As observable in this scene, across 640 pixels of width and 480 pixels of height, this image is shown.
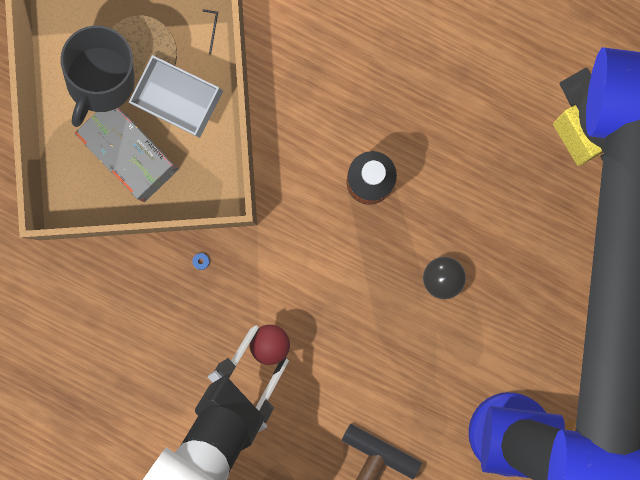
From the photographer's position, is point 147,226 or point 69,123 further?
point 69,123

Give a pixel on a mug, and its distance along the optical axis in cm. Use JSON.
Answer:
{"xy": [97, 70], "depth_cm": 174.8}

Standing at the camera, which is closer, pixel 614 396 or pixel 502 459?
pixel 614 396

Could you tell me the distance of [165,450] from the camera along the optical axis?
1446 millimetres

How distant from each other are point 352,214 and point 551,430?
49.6cm

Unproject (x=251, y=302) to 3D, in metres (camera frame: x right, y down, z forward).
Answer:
(-0.094, 0.086, 1.816)

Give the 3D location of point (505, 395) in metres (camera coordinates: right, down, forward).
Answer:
(0.249, 0.209, 1.778)

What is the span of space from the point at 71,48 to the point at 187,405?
50.5cm

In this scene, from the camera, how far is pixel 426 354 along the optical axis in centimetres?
181.3

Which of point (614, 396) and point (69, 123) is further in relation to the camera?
point (69, 123)

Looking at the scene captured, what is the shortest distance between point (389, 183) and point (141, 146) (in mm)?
331

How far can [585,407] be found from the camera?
3.909ft

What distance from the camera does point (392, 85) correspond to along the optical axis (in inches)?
71.84

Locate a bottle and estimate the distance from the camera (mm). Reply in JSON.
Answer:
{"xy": [371, 177], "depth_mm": 1666}

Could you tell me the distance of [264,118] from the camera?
1.824 meters

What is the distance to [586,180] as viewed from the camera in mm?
1820

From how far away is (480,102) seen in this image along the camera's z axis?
5.983 ft

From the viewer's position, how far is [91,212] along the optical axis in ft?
5.962

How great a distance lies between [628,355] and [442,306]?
0.643 m
